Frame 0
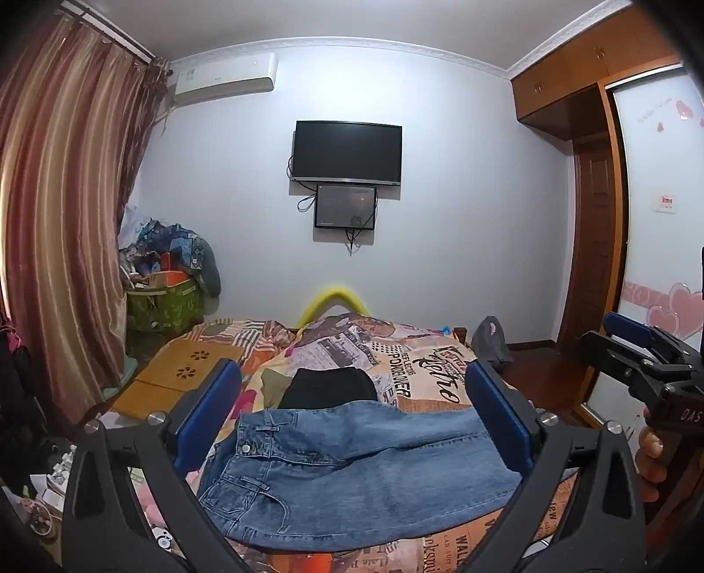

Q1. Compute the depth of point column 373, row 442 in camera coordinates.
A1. Roughly 44 cm from the viewpoint.

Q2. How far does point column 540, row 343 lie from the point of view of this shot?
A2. Its depth is about 211 cm.

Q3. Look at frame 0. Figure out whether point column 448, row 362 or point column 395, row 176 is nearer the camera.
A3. The closer one is point column 448, row 362.

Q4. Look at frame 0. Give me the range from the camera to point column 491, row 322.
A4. Point column 491, row 322 sits about 191 cm away.

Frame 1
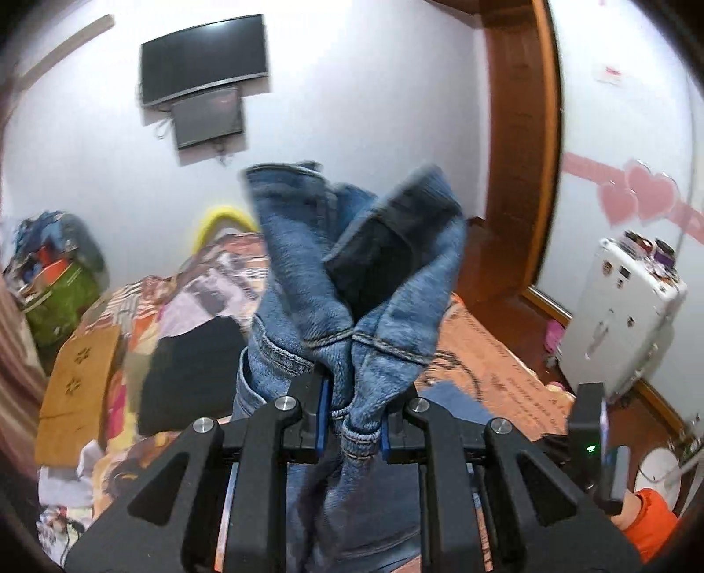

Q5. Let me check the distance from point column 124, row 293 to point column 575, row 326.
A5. The distance is about 183 cm.

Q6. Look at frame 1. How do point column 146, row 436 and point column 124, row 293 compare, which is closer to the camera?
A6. Point column 146, row 436 is in front.

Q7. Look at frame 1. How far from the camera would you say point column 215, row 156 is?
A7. 126 cm from the camera.

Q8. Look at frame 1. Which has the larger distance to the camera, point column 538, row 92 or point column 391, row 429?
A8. Looks like point column 538, row 92.

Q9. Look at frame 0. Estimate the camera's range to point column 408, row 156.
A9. Its depth is about 173 cm.

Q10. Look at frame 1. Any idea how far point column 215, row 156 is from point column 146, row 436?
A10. About 143 cm.

